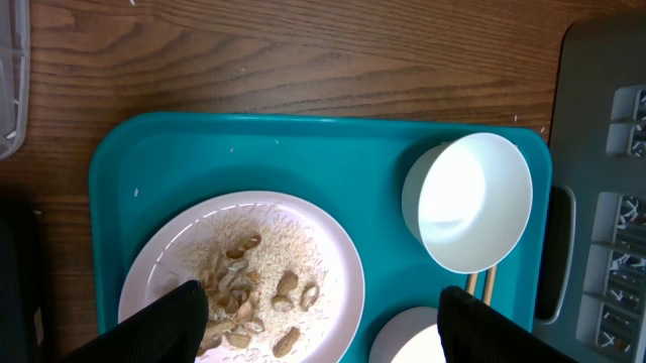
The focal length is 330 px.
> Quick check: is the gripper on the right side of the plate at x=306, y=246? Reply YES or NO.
YES.
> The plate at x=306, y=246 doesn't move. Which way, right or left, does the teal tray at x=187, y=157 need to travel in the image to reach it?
Right.
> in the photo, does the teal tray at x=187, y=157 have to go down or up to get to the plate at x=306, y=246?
Down.
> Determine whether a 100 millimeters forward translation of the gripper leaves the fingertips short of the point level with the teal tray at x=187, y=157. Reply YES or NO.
YES.
